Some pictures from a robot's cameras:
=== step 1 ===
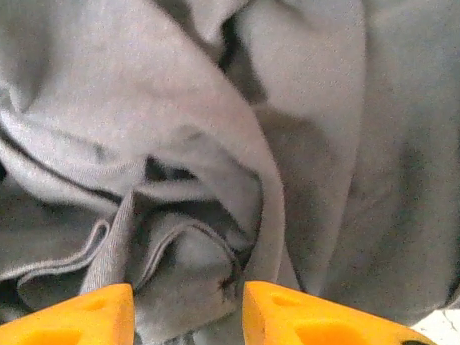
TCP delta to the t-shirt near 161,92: 1 centimeter to the left / 4 centimeters up / 5 centimeters forward
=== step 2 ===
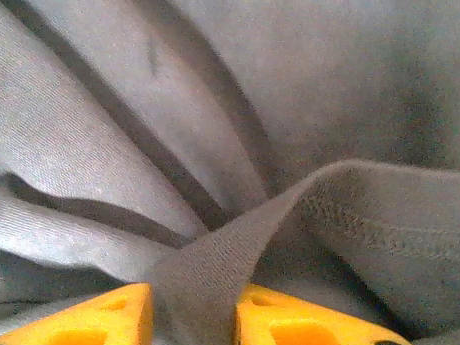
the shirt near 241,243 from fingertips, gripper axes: 1 centimeter to the right / 2 centimeters up / 0 centimeters back
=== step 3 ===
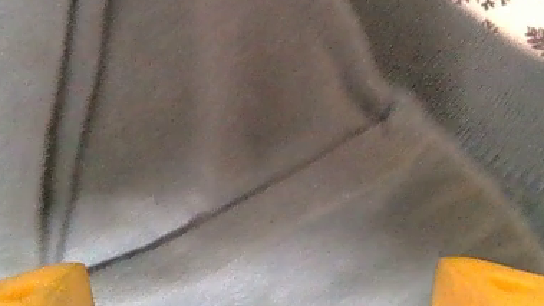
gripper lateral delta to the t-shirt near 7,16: 6 centimeters to the left
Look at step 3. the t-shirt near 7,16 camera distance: 13 centimeters
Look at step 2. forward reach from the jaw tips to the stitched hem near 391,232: 1 centimeter
